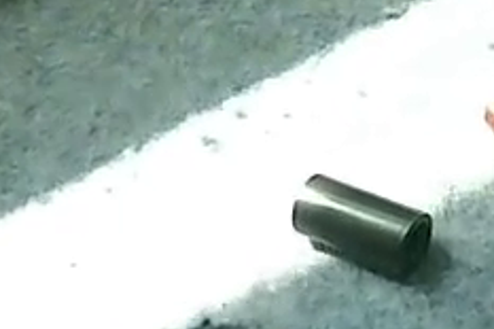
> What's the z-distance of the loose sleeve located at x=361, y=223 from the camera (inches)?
9.8
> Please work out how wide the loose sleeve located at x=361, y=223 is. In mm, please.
18
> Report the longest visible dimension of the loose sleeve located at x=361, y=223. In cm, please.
3.8
